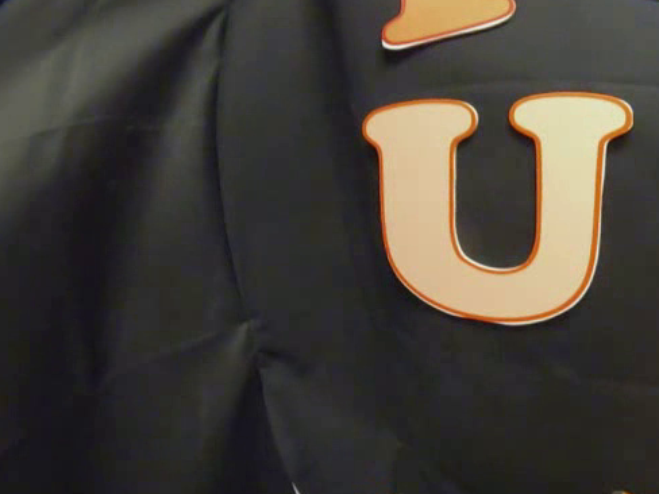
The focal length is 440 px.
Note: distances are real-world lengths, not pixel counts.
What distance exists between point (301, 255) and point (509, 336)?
0.331 meters

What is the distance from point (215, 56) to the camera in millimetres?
680

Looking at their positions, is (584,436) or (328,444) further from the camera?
(328,444)

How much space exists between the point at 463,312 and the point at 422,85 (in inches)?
12.72

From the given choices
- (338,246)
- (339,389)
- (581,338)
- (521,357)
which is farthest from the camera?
(339,389)

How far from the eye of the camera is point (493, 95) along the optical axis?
0.435m

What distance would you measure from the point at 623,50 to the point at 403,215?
0.341 metres

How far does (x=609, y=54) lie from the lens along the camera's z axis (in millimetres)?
347

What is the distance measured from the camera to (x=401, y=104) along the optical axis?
50.9 cm

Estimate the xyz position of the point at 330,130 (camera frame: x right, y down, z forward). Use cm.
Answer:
(-1.0, -18.5, 59.8)

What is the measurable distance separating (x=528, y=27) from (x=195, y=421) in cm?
76.1

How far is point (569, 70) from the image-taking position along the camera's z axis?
0.377m

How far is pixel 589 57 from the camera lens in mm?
361

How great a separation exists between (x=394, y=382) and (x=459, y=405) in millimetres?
108

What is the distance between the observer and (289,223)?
2.128ft

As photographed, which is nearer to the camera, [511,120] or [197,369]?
[511,120]

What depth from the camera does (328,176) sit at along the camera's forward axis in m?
0.608

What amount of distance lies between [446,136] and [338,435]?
0.579 metres

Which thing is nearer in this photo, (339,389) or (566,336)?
(566,336)

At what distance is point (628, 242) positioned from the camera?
1.186ft

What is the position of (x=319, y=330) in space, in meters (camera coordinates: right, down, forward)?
(-0.018, 0.143, 0.667)

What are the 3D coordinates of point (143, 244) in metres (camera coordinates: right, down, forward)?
(-0.281, -0.017, 0.603)

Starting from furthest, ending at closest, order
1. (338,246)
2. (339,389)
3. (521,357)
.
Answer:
1. (339,389)
2. (338,246)
3. (521,357)
